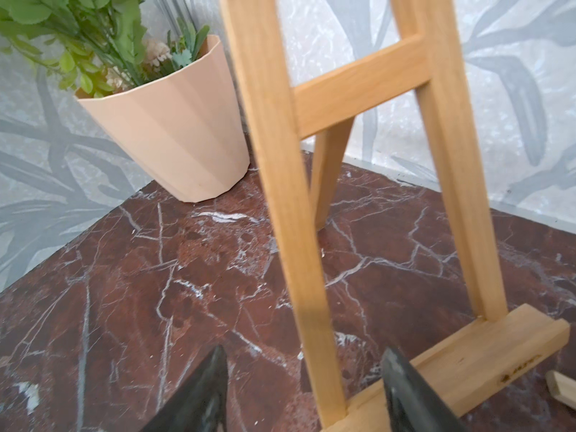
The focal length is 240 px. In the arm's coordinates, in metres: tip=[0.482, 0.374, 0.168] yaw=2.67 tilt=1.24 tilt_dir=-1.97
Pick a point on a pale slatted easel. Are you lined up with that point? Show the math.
Pale slatted easel: at (503, 344)
Where the gripper would land if it went straight down: (330, 399)
Gap right in the image ≈ 0.119 m
Gap up in the image ≈ 0.028 m
Image right, in the arm's axes = (cos(yaw), sin(yaw)) = (cos(2.67), sin(2.67)) = (-0.891, 0.454)
Image up, in the arm's axes = (-sin(yaw), cos(yaw)) = (-0.454, -0.891)
Move = gap right × image right + gap up × image up = 0.119 × (-0.891, 0.454) + 0.028 × (-0.454, -0.891) = (-0.119, 0.029) m
New position = tip + move = (0.482, 0.374) + (-0.119, 0.029) = (0.363, 0.403) m
Length of the move = √((-0.119)² + 0.029²) = 0.122 m
Lined up (within 0.02 m)? 0.122 ≥ 0.02, so no
